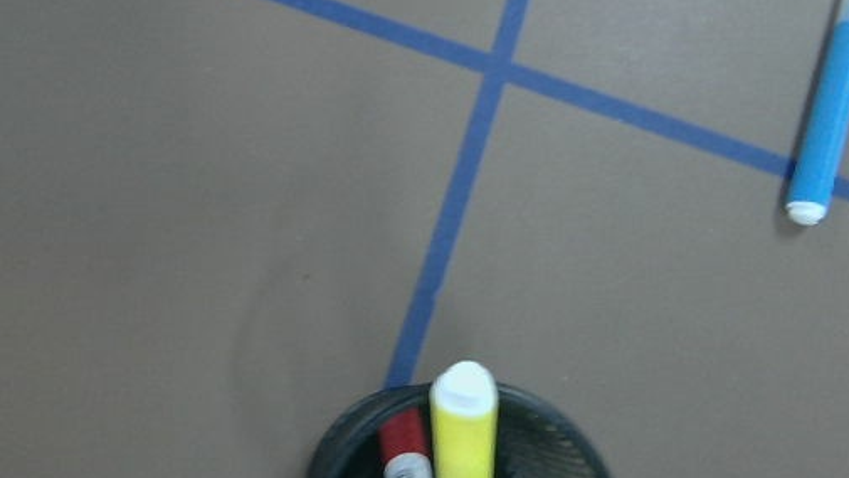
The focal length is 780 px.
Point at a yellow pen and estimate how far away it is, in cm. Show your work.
Location: (464, 401)
Endpoints: (434, 453), (493, 453)
Span in pixels = 493 - 434 = 59 px
True span ~ 1.6 cm
Distance = focal length * true span / span in pixels = 780 * 1.6 / 59 = 21.2 cm
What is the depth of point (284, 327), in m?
0.31
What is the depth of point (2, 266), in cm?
30.3
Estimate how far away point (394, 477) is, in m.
0.26
